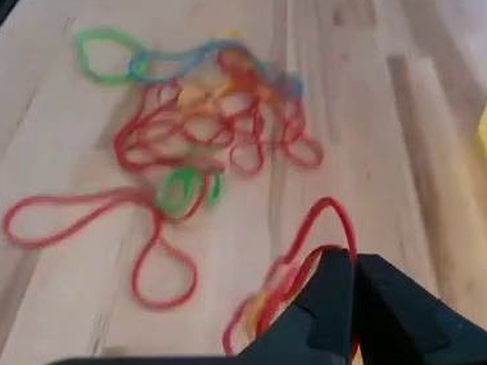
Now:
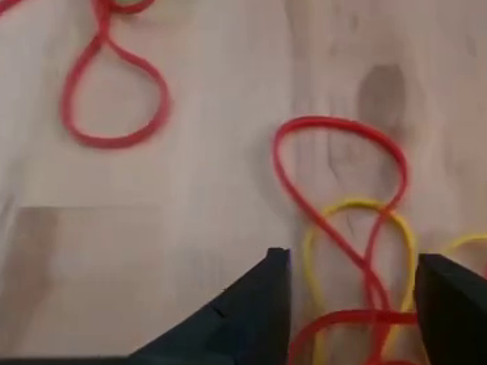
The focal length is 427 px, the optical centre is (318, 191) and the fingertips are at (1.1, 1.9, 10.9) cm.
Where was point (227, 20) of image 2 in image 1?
[233, 225]
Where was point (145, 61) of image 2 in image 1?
[182, 251]
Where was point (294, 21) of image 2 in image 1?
[273, 223]
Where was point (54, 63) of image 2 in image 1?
[126, 253]
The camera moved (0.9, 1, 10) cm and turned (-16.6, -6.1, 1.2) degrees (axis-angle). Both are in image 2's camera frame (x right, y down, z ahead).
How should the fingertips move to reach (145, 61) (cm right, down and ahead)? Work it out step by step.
In image 1: (182, 251)
Lens distortion: small
Corrected for the turn = (182, 251) rotated by (16.6, 6.1, -1.2) degrees = (231, 129)
Disparity in x = 231 - 145 = 86 px
Pixels from centre = 231 - 318 = -87 px
Depth = (focal length · move right - pixels from centre · move ahead) / disparity = (427 · 0.9 - (-87) · 10) / 86 = (384.3 - (-870)) / 86 = 1254.3 / 86 = 14.6 cm
Right of the camera = (x - centre x) · depth / focal length = (145 - 318) · 14.6 / 427 = -5.9 cm
Down from the camera = (y - centre y) · depth / focal length = (61 - 191) · 14.6 / 427 = -4.4 cm
Offset = (right, down, depth) - fingertips = (-5.9, -4.4, 14.6) - (1.1, 1.9, 10.9) = (-7.0, -6.3, 3.7) cm
Between the fingers? no
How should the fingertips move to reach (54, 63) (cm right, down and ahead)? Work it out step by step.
In image 1: (126, 253)
Lens distortion: small
Corrected for the turn = (126, 253) rotated by (16.6, 6.1, -1.2) degrees = (179, 132)
Disparity in x = 179 - 54 = 125 px
Pixels from centre = 179 - 318 = -139 px
Depth = (focal length · move right - pixels from centre · move ahead) / disparity = (427 · 0.9 - (-139) · 10) / 125 = (384.3 - (-1390)) / 125 = 1774.3 / 125 = 14.2 cm
Right of the camera = (x - centre x) · depth / focal length = (54 - 318) · 14.2 / 427 = -8.8 cm
Down from the camera = (y - centre y) · depth / focal length = (63 - 191) · 14.2 / 427 = -4.3 cm
Offset = (right, down, depth) - fingertips = (-8.8, -4.3, 14.2) - (1.1, 1.9, 10.9) = (-9.9, -6.2, 3.3) cm
Between the fingers? no
